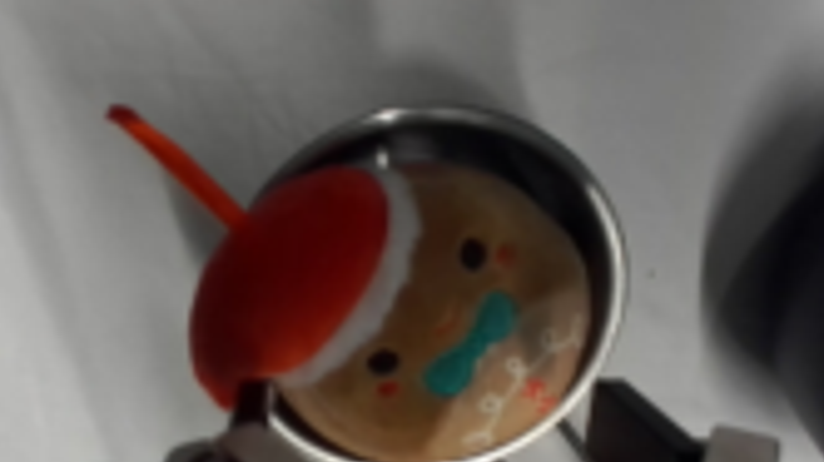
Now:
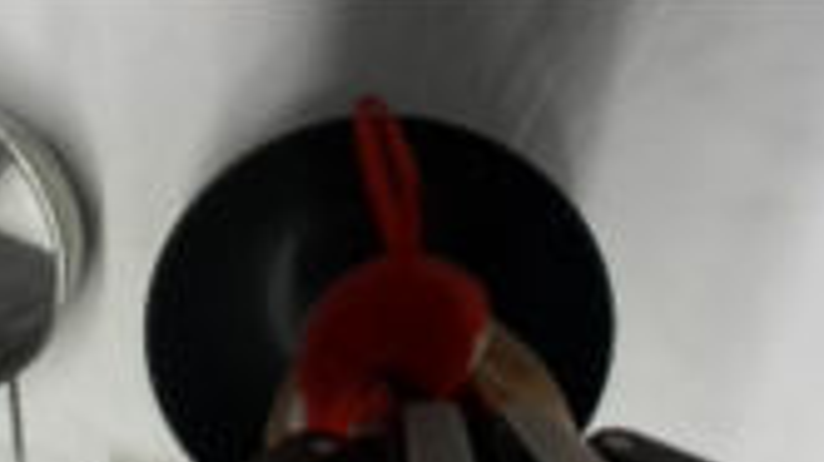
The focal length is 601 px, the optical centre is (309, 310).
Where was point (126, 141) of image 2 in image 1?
[640, 167]
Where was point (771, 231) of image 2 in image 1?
out of view
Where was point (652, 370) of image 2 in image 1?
out of view
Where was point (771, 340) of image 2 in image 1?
out of view
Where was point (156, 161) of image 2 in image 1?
[675, 180]
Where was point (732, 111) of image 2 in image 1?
out of view
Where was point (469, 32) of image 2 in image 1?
out of view
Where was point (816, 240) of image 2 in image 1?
out of view
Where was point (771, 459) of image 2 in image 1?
out of view
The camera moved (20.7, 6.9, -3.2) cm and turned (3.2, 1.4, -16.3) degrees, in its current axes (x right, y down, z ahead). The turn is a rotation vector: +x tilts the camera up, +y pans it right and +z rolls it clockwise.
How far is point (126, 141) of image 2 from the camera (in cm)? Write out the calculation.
Same point in image 1: (640, 167)
Lens distortion: small
Corrected for the turn = (640, 167) rotated by (-3.2, -1.4, 16.3) degrees = (640, 297)
Disparity in x = 640 − 126 = 514 px
Pixels from centre = 640 − 309 = 331 px
Depth = (focal length × move right − pixels from centre × move ahead) / disparity = (601 × 20.7 − 331 × (-3.2)) / 514 = (12440.7 − (-1059.2)) / 514 = 13499.9 / 514 = 26.3 cm
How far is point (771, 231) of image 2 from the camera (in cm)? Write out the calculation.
Same point in image 1: out of view, so can't triangulate
Depth ≈ 25.8 cm
